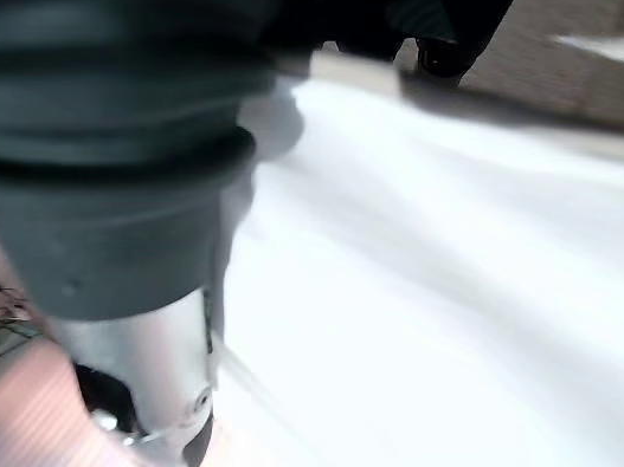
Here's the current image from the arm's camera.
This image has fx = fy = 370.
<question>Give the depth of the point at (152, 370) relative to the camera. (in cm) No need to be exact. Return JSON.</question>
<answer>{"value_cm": 16}</answer>
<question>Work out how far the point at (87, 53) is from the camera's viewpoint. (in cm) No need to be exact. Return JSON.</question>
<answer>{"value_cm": 10}</answer>
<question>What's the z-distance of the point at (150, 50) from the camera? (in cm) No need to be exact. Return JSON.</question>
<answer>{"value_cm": 11}</answer>
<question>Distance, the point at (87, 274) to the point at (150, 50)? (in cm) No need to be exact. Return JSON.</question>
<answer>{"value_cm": 8}</answer>
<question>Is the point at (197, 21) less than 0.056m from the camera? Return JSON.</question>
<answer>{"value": false}</answer>
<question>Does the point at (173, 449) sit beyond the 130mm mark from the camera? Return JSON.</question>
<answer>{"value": true}</answer>
